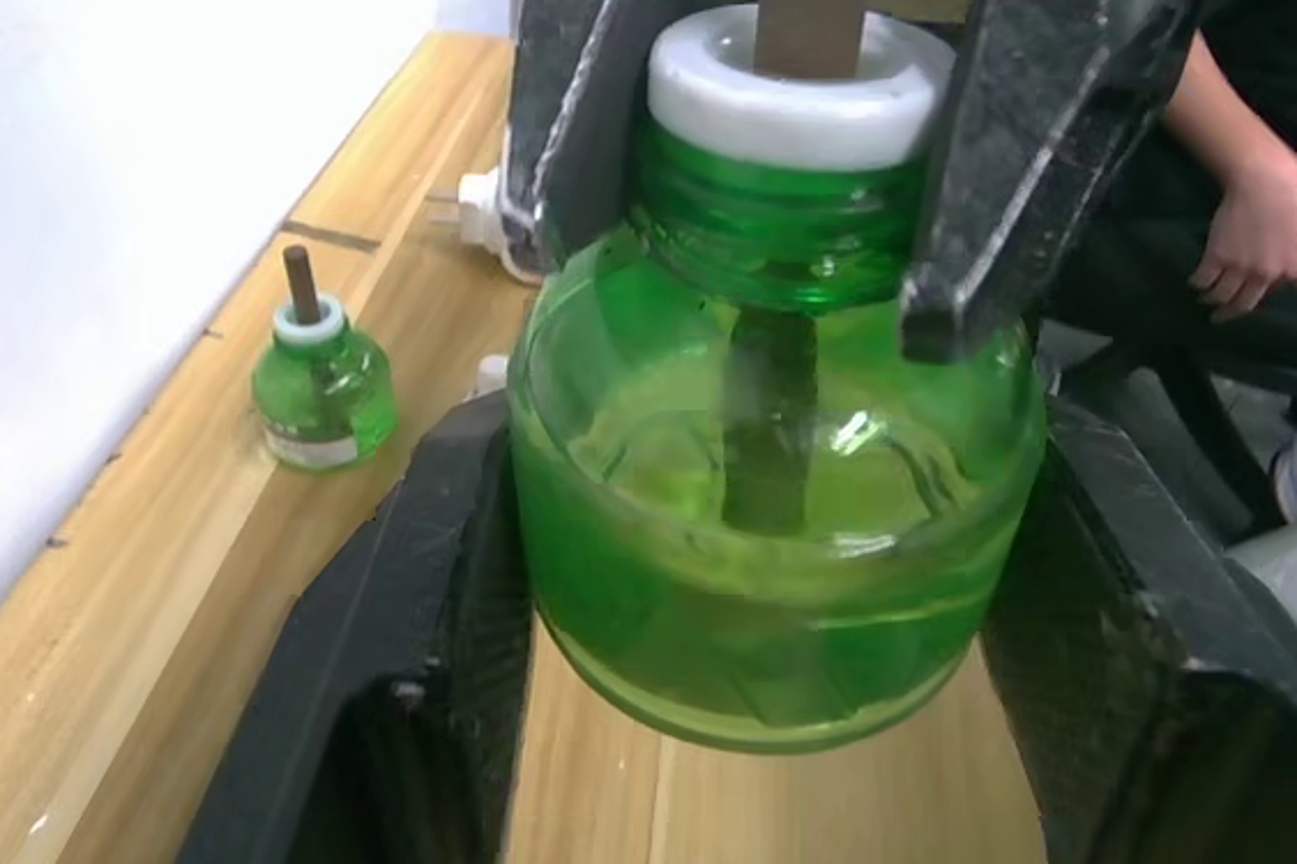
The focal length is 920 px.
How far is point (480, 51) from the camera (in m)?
0.543
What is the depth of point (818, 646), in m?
0.069
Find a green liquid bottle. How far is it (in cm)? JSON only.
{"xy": [749, 623], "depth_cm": 6.8}
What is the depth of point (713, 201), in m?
0.063
